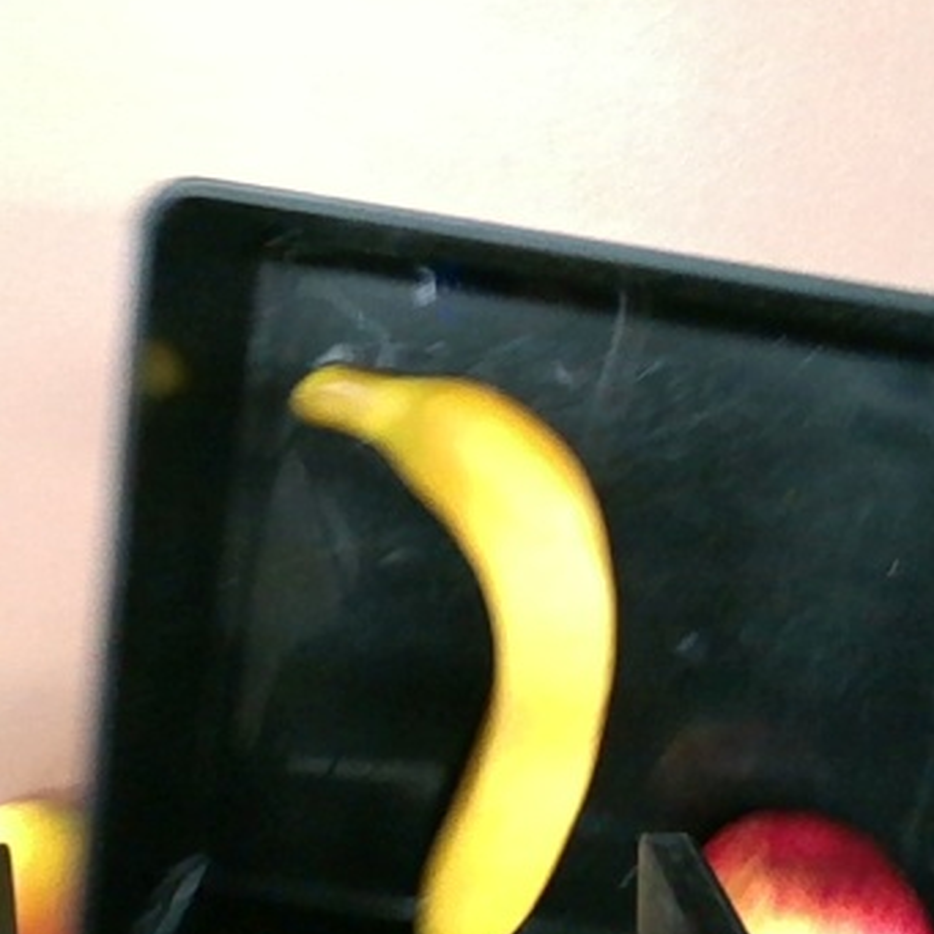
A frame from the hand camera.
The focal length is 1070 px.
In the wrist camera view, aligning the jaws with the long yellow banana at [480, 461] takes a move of 3.2 centimeters to the right and 5.1 centimeters up.
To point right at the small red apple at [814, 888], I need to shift 12.9 centimeters to the right and 7.2 centimeters down.
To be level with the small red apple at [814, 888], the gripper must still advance 13.3 centimeters.
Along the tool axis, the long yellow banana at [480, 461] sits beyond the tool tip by 13.4 centimeters.
